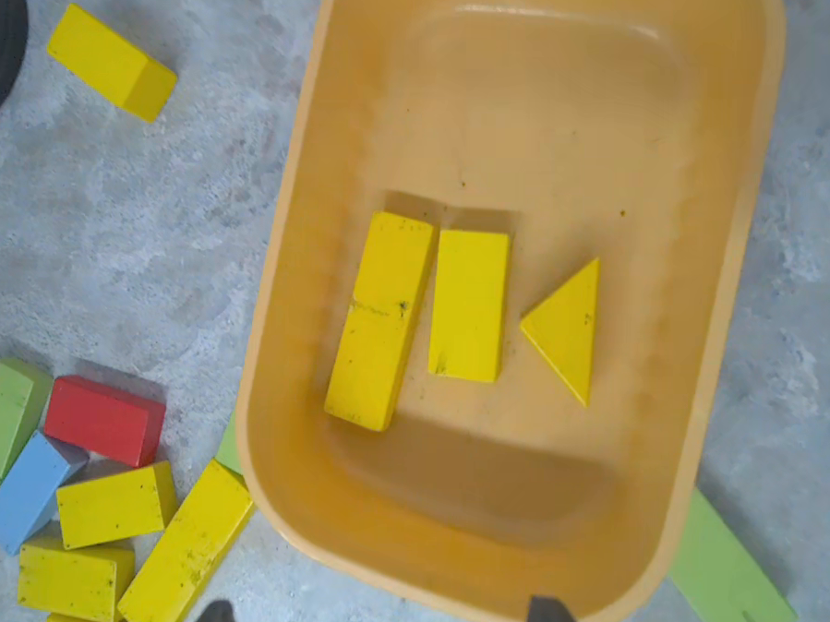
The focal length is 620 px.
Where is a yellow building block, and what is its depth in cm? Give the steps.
Location: (90, 48)
Edge pixels: (56, 28), (164, 102)
Size in the image = sqrt((164 - 56)**2 + (102 - 28)**2) = 131 px
Physical size ~ 6.6 cm
Depth = focal length * physical size / size in the image = 620 * 6.6 / 131 = 31.2 cm
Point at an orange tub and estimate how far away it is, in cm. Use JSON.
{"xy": [539, 87], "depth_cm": 28.3}
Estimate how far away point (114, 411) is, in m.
0.323
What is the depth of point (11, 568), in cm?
35.3
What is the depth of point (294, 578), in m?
0.307
